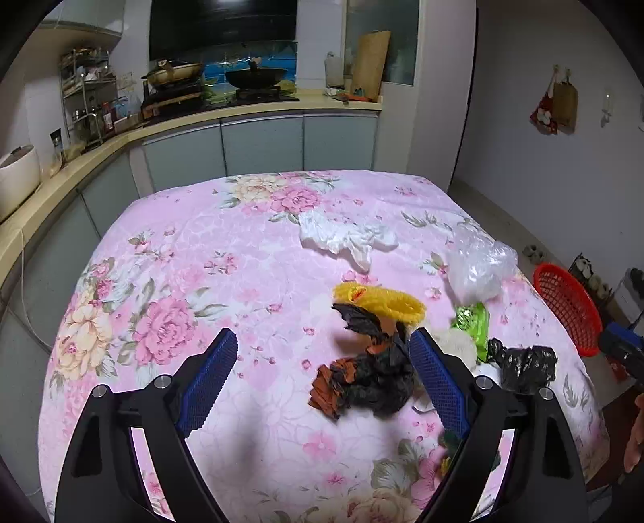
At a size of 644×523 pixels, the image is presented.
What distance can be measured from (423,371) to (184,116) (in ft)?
3.77

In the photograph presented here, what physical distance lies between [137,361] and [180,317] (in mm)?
66

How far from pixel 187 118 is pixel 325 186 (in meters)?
0.81

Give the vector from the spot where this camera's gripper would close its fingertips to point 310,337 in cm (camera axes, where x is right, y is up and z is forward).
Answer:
(-0.9, -2.7, 8.3)

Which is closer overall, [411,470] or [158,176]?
[411,470]

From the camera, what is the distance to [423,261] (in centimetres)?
29.2

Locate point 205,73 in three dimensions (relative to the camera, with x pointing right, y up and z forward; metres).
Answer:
(-0.683, 1.143, 1.001)

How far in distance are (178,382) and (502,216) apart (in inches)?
96.32

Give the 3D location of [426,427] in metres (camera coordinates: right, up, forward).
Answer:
(0.082, -0.125, 0.151)

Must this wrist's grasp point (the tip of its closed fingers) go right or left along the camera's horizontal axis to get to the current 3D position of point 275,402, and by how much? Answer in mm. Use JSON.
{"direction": "left", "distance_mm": 35}

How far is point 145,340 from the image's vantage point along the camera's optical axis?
0.631 ft

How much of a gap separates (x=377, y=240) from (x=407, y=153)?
850 mm

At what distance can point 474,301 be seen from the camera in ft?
0.69

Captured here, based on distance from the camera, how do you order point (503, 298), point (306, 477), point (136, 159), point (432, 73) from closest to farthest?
point (306, 477), point (503, 298), point (432, 73), point (136, 159)

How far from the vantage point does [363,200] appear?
38.4cm

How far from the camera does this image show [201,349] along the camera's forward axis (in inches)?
7.71

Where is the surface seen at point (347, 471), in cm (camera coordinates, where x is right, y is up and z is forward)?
(1.9, -14.3, 12.9)

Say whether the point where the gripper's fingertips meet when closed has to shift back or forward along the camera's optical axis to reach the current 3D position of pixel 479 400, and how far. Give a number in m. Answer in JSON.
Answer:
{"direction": "back", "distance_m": 0.069}

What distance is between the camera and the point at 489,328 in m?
0.22

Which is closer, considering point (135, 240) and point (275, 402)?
point (275, 402)

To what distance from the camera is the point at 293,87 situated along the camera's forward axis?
1.24 m

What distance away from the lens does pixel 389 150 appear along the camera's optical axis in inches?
41.56

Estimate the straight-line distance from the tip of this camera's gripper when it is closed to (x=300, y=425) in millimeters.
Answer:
87

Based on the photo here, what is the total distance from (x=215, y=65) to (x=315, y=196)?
1.37 meters

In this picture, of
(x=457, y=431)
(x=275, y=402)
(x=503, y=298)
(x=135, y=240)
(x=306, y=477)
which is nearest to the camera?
(x=457, y=431)

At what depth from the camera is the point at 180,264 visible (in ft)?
0.88

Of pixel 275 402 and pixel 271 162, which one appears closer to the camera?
pixel 275 402
